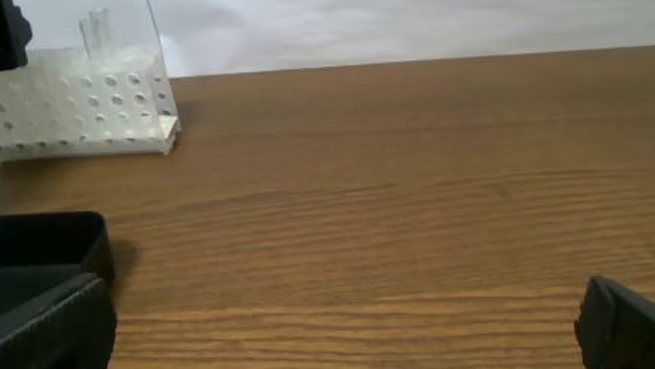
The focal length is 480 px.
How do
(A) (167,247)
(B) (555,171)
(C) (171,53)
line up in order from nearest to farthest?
1. (A) (167,247)
2. (B) (555,171)
3. (C) (171,53)

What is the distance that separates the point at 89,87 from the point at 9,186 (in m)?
0.12

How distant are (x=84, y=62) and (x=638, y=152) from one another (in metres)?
0.51

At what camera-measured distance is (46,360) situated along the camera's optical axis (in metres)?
0.08

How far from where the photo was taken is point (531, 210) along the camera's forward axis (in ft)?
1.23

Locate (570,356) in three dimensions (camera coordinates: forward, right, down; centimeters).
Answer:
(27.4, 13.8, 9.7)

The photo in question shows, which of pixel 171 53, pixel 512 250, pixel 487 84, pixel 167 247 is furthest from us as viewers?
pixel 171 53

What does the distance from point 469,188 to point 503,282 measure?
0.10 m

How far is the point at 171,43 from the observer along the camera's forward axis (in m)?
0.61

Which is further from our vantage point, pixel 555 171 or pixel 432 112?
pixel 432 112

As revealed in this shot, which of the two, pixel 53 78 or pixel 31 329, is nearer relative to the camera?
pixel 31 329

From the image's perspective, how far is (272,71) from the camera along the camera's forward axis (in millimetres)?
632

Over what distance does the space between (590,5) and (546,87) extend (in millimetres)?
147

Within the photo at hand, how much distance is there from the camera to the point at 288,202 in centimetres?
40.6

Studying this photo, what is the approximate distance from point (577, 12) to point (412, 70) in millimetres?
222

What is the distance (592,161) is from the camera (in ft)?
1.38

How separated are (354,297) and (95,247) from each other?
16.8 cm

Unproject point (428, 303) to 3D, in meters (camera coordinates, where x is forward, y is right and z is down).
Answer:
(0.311, 0.065, 0.076)

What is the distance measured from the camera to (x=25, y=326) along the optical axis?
3.14 inches

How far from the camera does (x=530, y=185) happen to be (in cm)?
40.0

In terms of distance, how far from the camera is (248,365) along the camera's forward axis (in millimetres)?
288

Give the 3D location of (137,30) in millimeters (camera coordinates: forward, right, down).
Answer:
(598, -235, -192)

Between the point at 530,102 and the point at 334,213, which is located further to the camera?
the point at 530,102
